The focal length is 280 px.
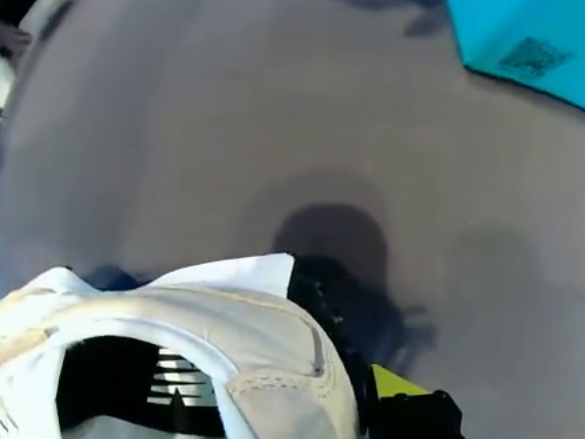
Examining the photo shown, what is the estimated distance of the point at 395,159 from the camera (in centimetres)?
16.5

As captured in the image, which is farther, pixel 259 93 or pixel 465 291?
pixel 259 93

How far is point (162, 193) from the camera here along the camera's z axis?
185 mm

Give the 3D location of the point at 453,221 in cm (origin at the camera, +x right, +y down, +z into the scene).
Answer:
(10.1, -0.1, 15.9)

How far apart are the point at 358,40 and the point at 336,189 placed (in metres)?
0.114

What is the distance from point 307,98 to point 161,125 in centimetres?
10.8

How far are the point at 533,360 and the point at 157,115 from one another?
35.6 cm

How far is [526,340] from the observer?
14.5 cm

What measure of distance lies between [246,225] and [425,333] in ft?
0.445

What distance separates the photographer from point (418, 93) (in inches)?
6.47

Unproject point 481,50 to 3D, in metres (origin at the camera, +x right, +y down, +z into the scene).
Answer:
(0.117, -0.124, 0.135)

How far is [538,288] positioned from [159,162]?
29.6 cm

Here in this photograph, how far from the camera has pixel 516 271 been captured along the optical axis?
15.0 centimetres

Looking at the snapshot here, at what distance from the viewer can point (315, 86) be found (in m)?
0.174

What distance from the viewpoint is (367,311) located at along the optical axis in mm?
164

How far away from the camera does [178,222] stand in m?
0.183

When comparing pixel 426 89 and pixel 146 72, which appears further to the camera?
pixel 146 72

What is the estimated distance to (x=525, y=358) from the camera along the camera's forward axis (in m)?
0.144

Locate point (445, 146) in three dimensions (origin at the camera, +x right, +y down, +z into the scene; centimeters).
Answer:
(9.6, -5.1, 16.1)

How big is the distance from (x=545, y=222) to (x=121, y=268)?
326 mm
